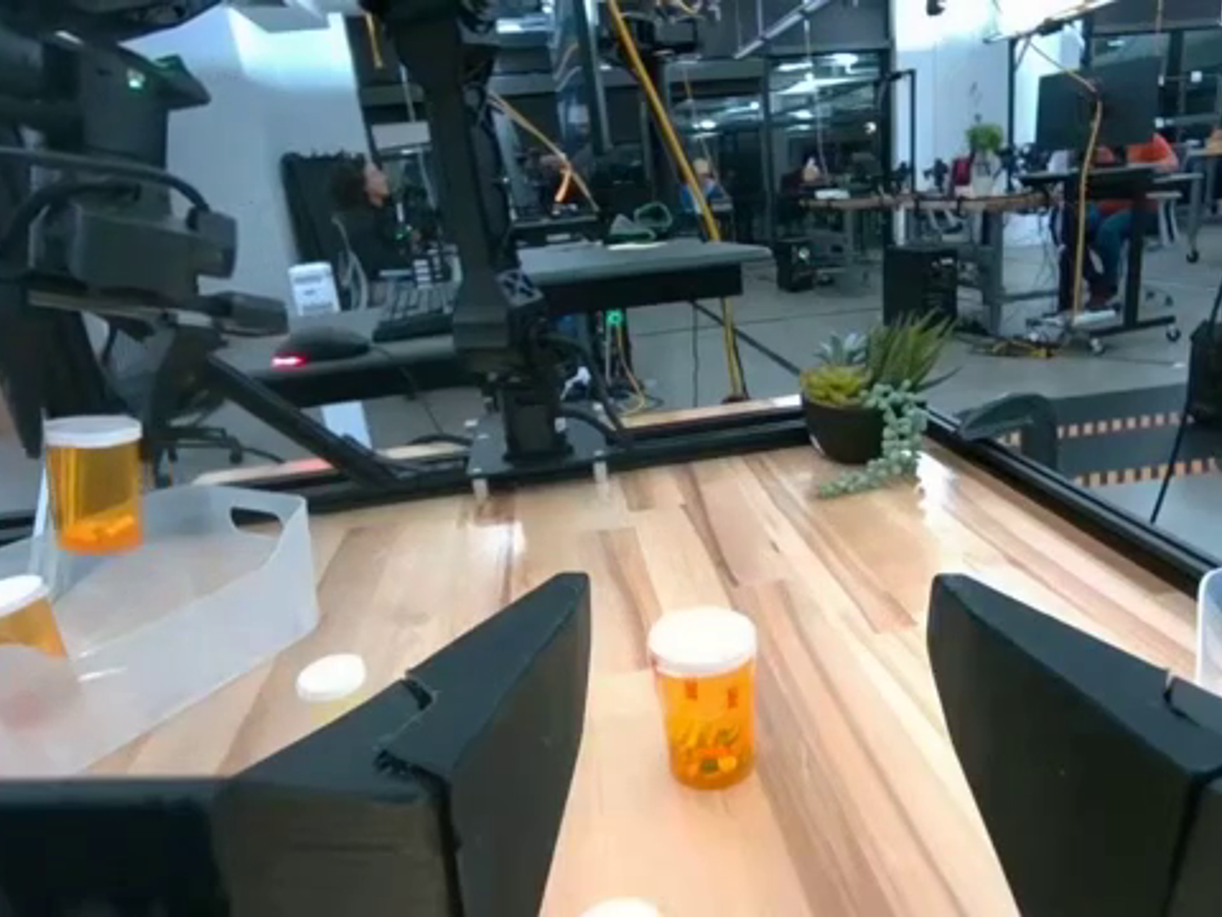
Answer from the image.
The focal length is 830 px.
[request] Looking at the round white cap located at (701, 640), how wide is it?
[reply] 0.046 m.
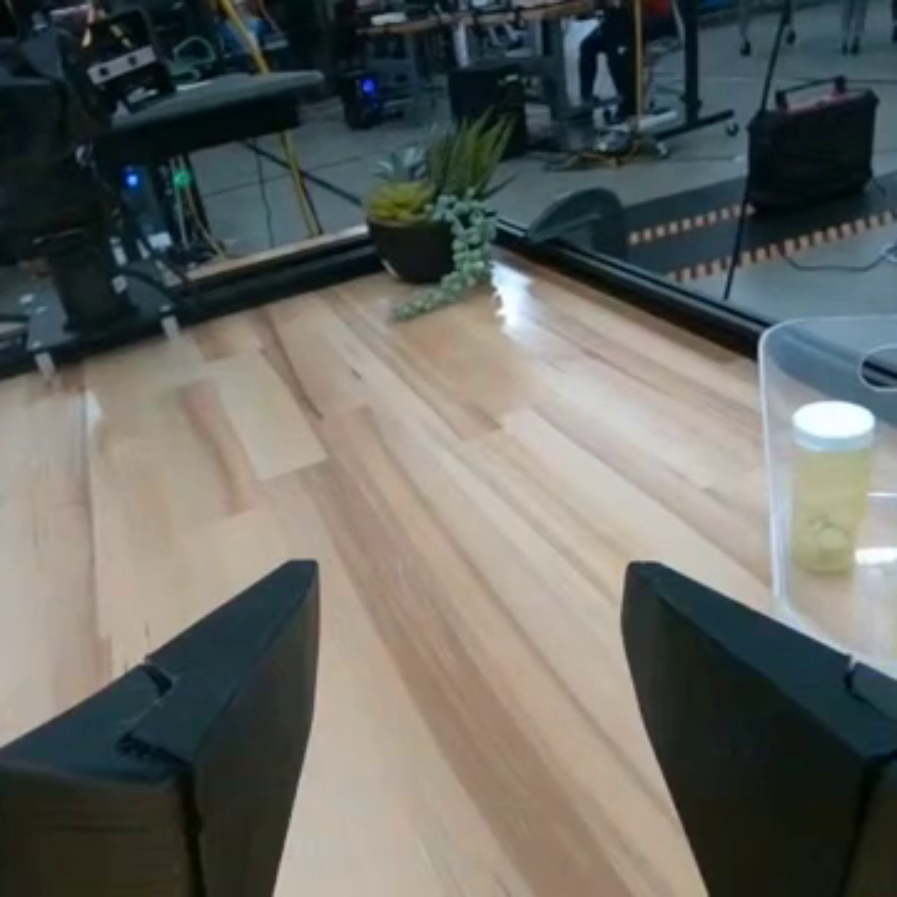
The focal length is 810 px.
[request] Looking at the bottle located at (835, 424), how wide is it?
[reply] 0.030 m.
